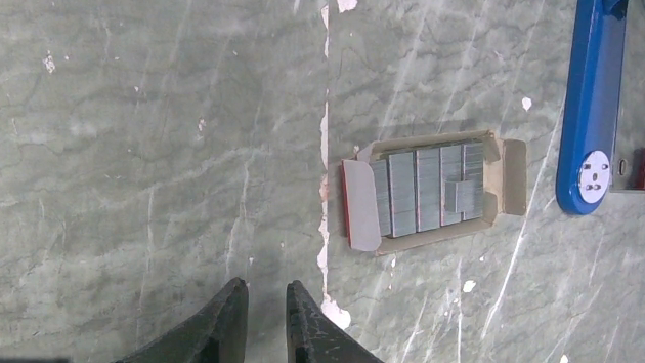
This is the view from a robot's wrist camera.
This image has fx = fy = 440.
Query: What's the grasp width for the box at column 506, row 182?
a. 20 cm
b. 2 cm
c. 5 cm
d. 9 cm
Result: c.
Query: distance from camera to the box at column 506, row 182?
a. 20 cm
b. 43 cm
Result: a.
